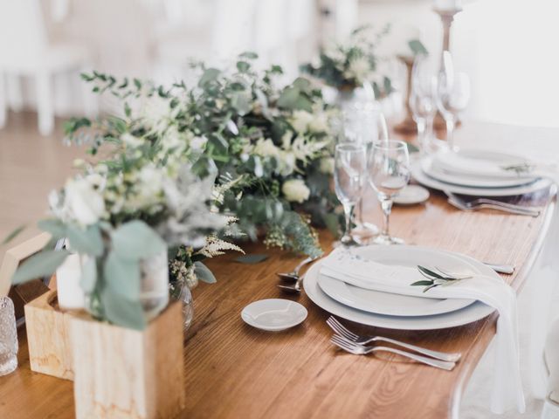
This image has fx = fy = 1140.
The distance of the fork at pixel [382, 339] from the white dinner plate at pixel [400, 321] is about 0.05 m.
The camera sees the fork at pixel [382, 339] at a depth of 1.65 m.
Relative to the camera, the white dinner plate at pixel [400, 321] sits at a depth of 1.68 m.
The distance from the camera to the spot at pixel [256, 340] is 1.68 m.
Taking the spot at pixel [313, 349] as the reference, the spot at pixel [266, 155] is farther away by 0.35 m.
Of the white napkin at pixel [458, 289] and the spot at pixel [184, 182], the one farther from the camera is the white napkin at pixel [458, 289].
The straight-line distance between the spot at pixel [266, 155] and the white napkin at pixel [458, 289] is 0.46 m.
